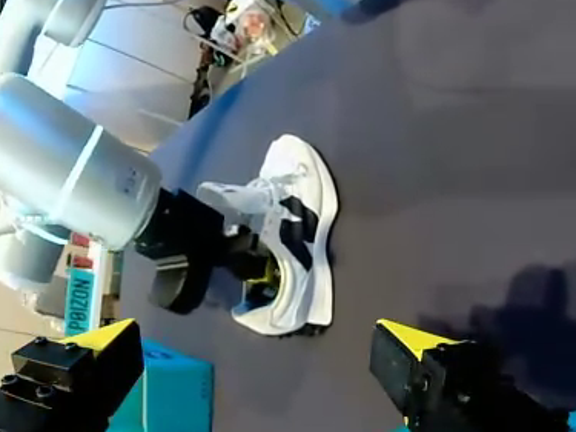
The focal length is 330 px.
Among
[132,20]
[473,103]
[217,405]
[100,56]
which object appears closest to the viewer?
[473,103]

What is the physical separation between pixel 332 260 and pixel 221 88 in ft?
8.033

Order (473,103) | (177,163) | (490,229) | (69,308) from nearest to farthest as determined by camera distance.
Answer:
(490,229), (473,103), (177,163), (69,308)

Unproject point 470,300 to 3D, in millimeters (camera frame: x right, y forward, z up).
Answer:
(192, 294, -89)

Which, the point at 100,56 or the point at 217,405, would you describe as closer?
the point at 217,405

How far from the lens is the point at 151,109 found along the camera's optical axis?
2396 mm

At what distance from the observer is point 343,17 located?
0.516m

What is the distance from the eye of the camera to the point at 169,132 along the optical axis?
2.513m

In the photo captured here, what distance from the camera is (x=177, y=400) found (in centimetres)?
49.9

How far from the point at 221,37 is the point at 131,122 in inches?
41.37

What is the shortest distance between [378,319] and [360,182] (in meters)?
0.181

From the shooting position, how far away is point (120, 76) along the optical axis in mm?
2198

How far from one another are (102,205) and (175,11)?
3.190m

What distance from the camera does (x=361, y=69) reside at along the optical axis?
465 millimetres

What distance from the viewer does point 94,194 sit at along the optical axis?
0.232 m

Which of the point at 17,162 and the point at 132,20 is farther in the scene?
the point at 132,20

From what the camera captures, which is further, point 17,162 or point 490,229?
point 490,229

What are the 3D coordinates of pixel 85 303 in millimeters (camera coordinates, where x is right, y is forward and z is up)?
(-1164, 1576, -527)

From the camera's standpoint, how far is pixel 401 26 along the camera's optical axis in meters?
0.419

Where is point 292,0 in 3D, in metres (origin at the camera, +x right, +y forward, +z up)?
(0.028, 0.843, 0.659)

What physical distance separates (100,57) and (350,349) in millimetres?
2709

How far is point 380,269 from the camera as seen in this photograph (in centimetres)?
38.3

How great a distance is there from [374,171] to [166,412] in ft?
1.738
